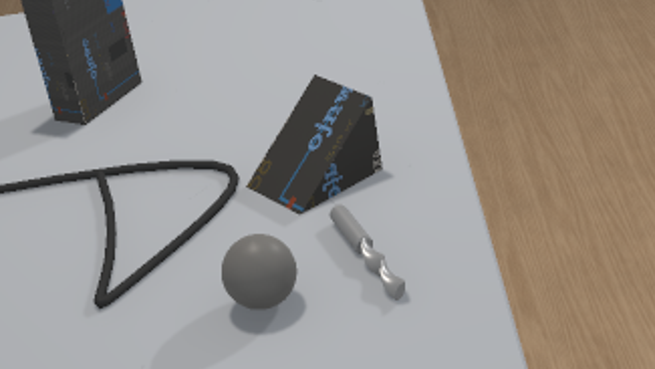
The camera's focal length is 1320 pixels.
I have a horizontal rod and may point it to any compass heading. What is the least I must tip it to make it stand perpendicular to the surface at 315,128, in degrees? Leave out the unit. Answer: 53
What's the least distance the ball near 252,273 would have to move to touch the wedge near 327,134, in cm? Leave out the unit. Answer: 7.5
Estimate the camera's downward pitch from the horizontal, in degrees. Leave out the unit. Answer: 30
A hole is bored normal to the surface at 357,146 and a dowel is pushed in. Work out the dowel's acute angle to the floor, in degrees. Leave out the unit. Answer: 1
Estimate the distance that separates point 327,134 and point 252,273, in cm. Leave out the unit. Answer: 15.7
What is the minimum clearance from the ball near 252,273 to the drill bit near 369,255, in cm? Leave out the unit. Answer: 4.3
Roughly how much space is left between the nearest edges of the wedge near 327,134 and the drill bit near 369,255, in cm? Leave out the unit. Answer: 2.4
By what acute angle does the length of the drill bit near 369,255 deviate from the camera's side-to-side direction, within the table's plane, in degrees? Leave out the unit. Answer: 70
